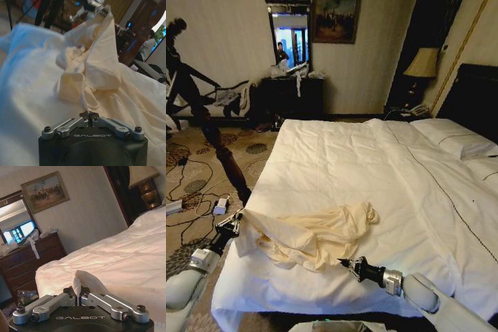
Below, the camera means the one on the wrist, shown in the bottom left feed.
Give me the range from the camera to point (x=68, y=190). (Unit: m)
3.676 meters.
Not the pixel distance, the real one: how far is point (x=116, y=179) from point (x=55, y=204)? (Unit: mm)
1377 millimeters.
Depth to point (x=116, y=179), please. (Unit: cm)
379.5 centimeters.
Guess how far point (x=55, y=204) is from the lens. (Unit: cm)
359.5 centimeters.
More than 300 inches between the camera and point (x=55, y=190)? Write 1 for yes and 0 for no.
0
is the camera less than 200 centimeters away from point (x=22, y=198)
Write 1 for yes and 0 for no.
0
